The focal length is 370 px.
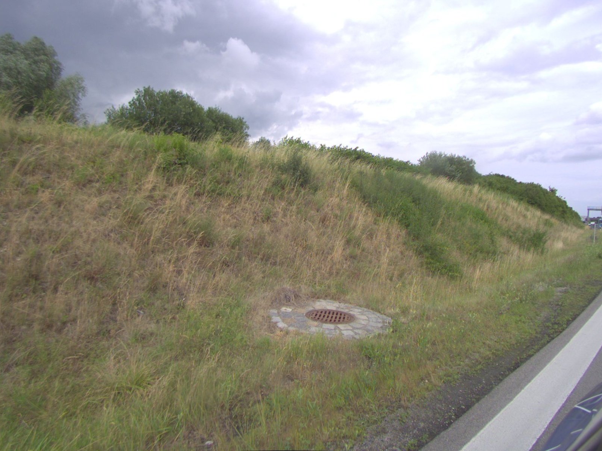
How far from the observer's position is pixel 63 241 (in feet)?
18.7

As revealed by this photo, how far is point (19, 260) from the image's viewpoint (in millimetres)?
5150

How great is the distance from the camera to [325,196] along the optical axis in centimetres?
1174

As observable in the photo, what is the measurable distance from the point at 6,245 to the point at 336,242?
22.8 feet

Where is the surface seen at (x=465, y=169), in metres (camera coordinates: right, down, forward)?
(23.19, -7.67, 53.70)

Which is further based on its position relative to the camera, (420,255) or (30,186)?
(420,255)

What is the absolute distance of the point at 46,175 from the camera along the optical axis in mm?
6751

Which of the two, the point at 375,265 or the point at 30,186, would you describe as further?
the point at 375,265

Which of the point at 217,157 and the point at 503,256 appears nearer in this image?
the point at 217,157

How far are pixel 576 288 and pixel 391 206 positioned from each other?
662 cm

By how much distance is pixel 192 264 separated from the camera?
6.61m

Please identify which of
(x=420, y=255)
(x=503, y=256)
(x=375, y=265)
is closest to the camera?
(x=375, y=265)

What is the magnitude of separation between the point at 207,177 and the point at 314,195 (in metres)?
3.66

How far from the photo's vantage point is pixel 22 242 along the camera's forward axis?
542cm

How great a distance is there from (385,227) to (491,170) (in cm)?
6510

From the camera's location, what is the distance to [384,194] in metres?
14.4

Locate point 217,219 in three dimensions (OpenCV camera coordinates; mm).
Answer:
(-1753, -124, 7740)

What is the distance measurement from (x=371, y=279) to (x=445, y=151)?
5324 cm

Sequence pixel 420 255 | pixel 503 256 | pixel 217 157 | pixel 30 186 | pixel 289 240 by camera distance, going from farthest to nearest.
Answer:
pixel 503 256 → pixel 420 255 → pixel 217 157 → pixel 289 240 → pixel 30 186

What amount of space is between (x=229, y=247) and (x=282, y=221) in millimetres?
2512

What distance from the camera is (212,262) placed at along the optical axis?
691 cm

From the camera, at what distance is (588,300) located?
7471 millimetres

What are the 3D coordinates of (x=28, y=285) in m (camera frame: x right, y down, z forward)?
(-3.62, 0.77, 4.83)
